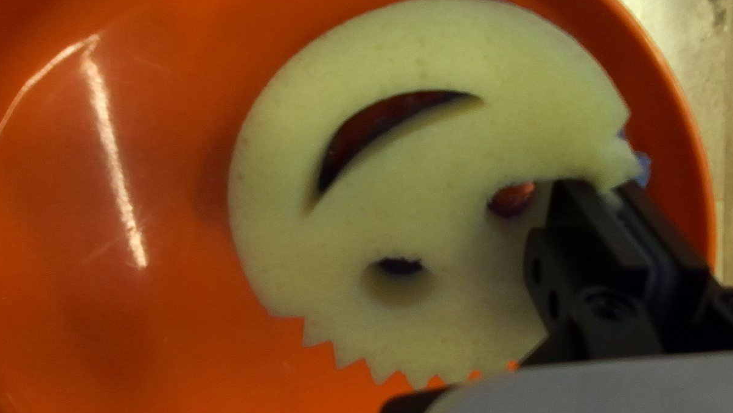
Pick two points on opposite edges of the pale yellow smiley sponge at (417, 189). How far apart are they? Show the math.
True span ≈ 9.6 cm
Endpoints: (324, 342), (527, 10)
Span in pixels = √((527 − 324)² + (342 − 10)²) = 389 px
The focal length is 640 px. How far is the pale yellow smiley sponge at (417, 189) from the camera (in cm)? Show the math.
Depth = focal length × true span / span in pixels = 640 × 9.6 / 389 = 15.8 cm
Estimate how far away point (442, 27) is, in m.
0.134
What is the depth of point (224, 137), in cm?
19.6
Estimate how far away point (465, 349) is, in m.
0.172
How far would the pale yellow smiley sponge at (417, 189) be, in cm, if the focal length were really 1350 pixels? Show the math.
Depth = focal length × true span / span in pixels = 1350 × 9.6 / 389 = 33.3 cm
